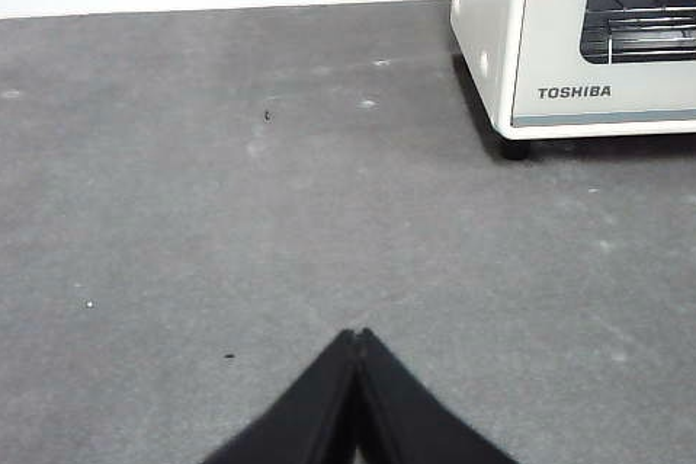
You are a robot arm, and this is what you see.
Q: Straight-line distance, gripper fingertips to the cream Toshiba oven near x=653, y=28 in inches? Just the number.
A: 12.5
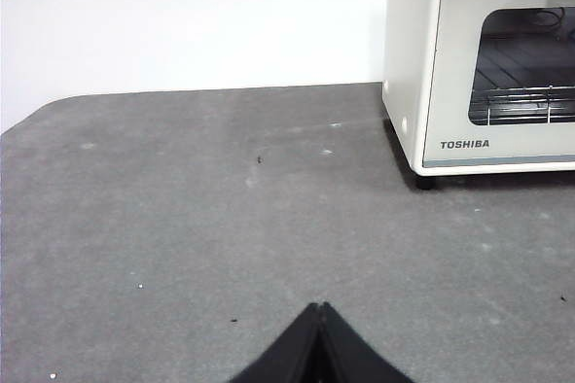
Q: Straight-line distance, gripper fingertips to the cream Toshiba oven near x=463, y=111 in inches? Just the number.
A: 11.7
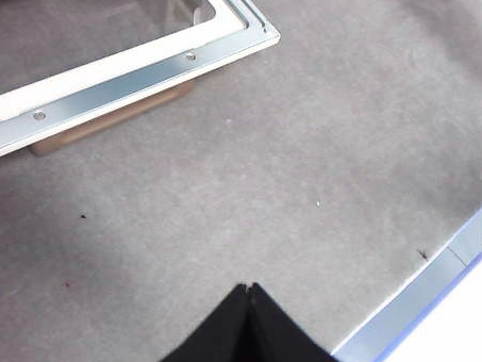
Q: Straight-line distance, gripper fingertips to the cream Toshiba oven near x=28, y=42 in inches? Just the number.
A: 14.3
